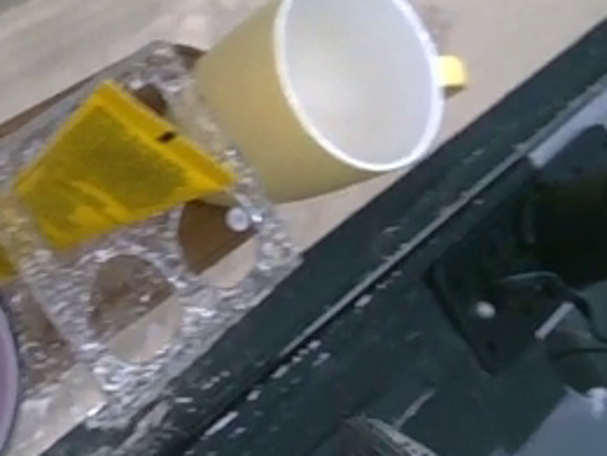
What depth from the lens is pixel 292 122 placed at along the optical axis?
0.37m

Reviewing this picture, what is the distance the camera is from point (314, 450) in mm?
502

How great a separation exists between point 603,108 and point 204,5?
12.50 inches

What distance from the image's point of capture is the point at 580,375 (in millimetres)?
635

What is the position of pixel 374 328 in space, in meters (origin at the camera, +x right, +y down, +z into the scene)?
(0.034, 0.053, 0.548)

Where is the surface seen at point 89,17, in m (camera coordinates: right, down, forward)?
(-0.103, -0.101, 0.478)

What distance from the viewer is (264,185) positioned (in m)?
0.40

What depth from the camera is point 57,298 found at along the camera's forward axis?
315mm

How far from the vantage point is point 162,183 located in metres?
0.29

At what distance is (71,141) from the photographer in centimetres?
28.4

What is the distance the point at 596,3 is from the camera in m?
0.75

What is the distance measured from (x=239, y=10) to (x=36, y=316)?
0.853 ft

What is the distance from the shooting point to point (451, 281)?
0.58m

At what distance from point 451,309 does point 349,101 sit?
0.18 m

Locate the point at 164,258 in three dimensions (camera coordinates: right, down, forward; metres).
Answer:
(-0.049, 0.011, 0.348)
